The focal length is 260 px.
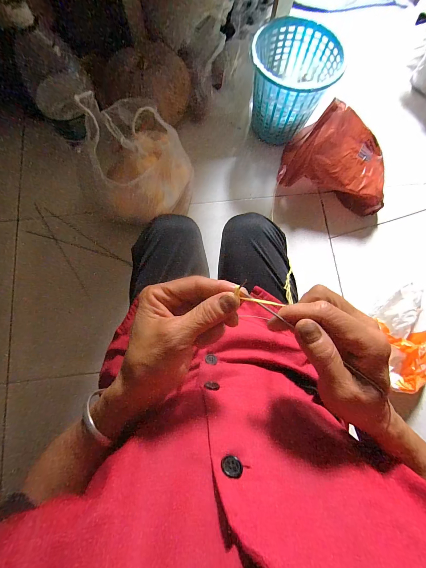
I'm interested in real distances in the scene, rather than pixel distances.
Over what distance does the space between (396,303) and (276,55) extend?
0.826 m

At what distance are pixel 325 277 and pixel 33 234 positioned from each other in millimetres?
970

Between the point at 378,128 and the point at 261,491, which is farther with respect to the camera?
the point at 378,128

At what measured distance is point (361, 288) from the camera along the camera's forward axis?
0.799 m

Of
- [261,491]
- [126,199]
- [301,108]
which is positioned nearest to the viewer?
[261,491]

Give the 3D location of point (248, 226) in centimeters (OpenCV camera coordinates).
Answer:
(6.8, -10.9, 48.9)

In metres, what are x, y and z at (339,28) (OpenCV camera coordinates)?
(0.574, -1.162, 1.174)

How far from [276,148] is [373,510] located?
991 mm

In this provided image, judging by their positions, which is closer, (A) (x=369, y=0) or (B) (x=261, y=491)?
(B) (x=261, y=491)

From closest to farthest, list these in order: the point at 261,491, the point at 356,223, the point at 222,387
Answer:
1. the point at 261,491
2. the point at 222,387
3. the point at 356,223

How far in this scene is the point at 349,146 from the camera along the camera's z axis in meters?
0.784

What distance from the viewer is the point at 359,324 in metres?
0.192

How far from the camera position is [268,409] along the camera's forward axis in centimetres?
25.8

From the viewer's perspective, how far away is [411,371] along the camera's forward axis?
644mm

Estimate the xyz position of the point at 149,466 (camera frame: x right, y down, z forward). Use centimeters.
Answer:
(-4.9, 14.1, 20.0)

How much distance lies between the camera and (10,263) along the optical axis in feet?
2.639

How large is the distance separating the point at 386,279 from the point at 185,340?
0.826 metres

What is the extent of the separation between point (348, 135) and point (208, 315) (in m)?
0.842

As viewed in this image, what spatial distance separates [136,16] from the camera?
0.784 metres

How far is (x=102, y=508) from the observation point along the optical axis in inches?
6.75

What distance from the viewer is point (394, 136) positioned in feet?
3.131

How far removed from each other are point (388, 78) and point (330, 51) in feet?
1.499

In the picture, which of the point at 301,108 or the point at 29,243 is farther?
the point at 29,243
